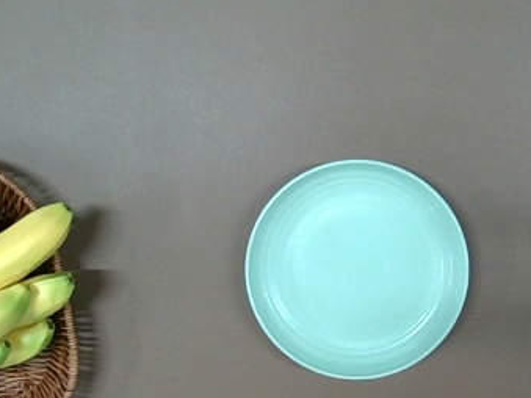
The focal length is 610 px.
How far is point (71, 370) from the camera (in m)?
0.561
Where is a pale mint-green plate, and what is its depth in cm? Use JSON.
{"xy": [356, 249], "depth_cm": 55.8}
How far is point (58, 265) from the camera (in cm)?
53.8
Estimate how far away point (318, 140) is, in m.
0.543
